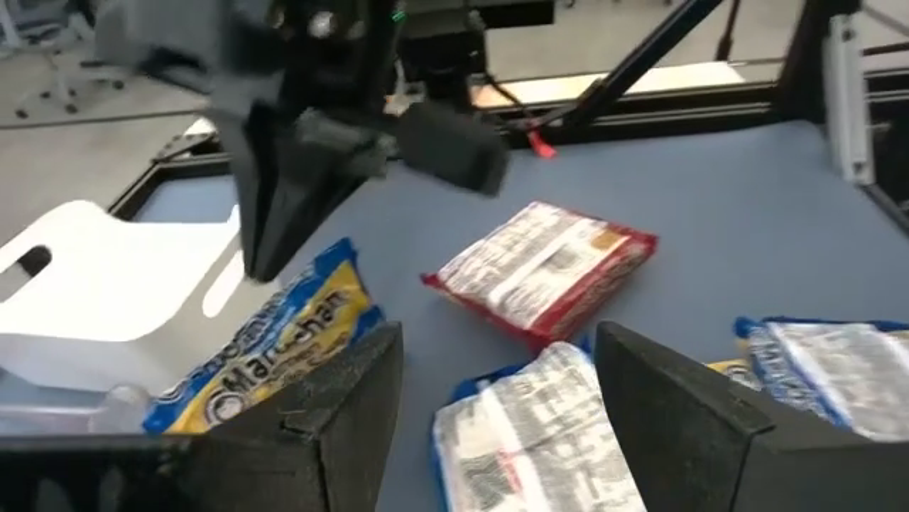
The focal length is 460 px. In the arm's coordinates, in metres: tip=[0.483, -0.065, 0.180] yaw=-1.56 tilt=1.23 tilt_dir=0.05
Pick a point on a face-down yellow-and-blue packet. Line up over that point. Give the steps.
Face-down yellow-and-blue packet: at (526, 425)
Where the gripper would land: below the image
Gap right in the image ≈ 0.009 m
Gap up in the image ≈ 0.054 m
Image right, in the arm's axes = (cos(yaw), sin(yaw)) = (cos(-1.56), sin(-1.56)) = (0.011, -1.000)
Image up, in the arm's axes = (-sin(yaw), cos(yaw)) = (1.000, 0.011)
Move = gap right · image right + gap up · image up = 0.009 · (0.011, -1.000) + 0.054 · (1.000, 0.011) = (0.054, -0.008) m
Target = tip + move = (0.483, -0.065) + (0.054, -0.008) = (0.537, -0.073) m
Length of the move = √(0.054² + (-0.008)²) = 0.055 m
Lined up before the move (within 0.02 m)? 0.055 ≥ 0.02, so no
